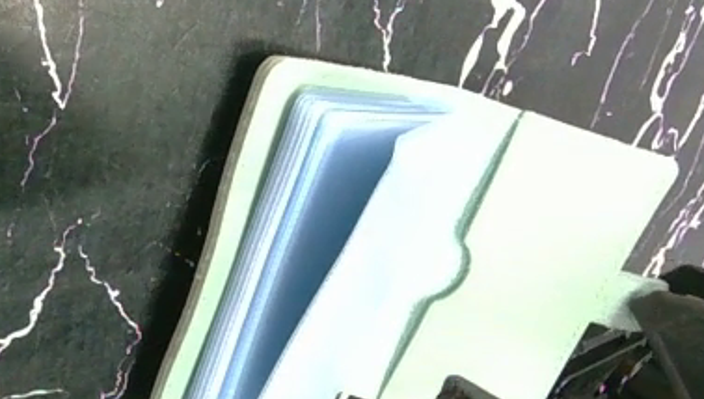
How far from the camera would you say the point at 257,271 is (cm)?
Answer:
19.5
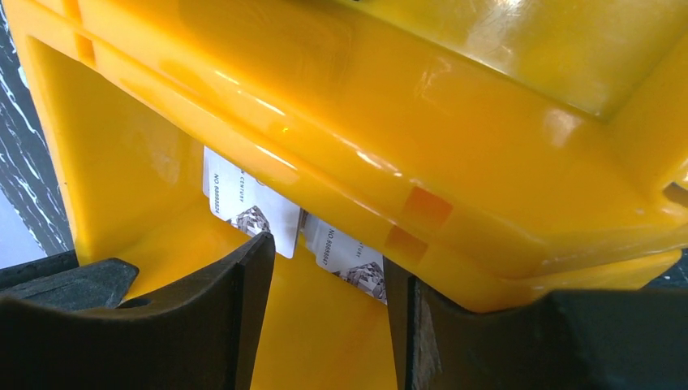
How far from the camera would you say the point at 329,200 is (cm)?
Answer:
7.4
